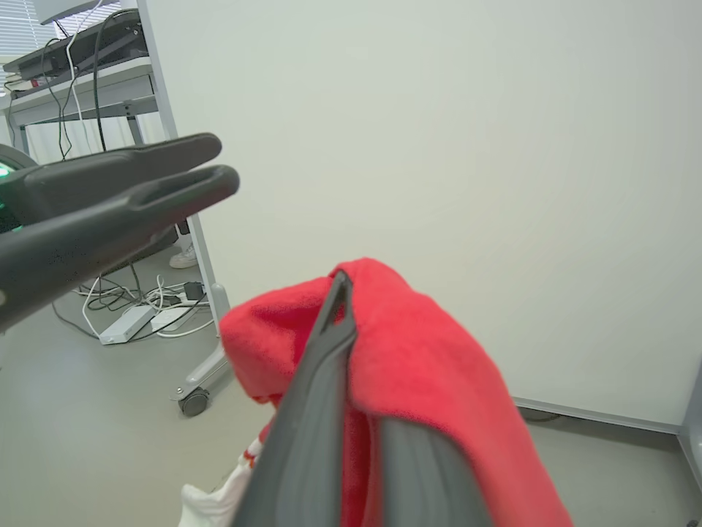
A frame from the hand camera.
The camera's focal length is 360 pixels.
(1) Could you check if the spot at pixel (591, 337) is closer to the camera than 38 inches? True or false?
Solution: true
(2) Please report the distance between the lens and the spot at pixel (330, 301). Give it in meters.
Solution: about 0.084 meters
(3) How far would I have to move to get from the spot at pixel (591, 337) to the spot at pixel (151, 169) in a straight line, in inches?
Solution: about 25.3 inches
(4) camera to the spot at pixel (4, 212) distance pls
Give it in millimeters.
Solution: about 122 millimeters
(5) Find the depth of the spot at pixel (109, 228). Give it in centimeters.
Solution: about 9.3 centimeters
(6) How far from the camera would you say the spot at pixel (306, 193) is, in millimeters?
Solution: about 681 millimeters
